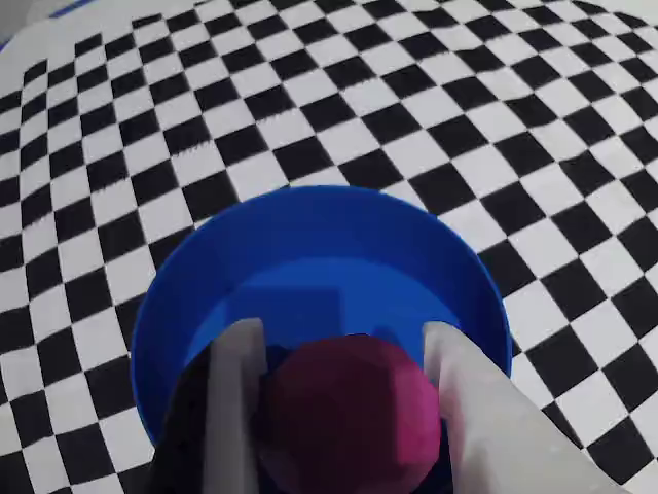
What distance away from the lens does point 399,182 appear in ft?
0.720

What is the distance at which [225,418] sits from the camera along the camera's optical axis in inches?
3.28

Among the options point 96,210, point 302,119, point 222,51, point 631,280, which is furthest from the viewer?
point 222,51

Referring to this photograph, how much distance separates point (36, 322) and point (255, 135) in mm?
127

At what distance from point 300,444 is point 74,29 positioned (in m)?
0.345

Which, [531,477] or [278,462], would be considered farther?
[278,462]

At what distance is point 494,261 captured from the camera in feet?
0.655

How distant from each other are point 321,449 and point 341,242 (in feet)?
0.361

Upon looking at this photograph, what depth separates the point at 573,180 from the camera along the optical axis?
0.719ft

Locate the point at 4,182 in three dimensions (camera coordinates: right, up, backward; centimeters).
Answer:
(-19.1, 3.1, -23.2)

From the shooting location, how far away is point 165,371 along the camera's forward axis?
0.527ft

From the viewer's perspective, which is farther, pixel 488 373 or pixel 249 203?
pixel 249 203

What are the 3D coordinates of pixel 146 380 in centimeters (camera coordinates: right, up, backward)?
(-6.3, -3.8, -14.3)

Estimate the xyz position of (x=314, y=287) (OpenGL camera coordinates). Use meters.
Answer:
(-0.019, -0.015, -0.194)

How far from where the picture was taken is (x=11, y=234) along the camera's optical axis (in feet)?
0.700

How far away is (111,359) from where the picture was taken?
0.180 metres

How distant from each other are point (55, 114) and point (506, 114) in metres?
0.236

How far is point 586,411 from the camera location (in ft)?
0.547

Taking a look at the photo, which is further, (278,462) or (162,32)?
(162,32)

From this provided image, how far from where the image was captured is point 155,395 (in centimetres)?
14.7

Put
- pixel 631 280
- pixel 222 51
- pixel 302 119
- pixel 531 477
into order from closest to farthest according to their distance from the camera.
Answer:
pixel 531 477
pixel 631 280
pixel 302 119
pixel 222 51

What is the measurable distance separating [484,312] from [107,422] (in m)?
0.131
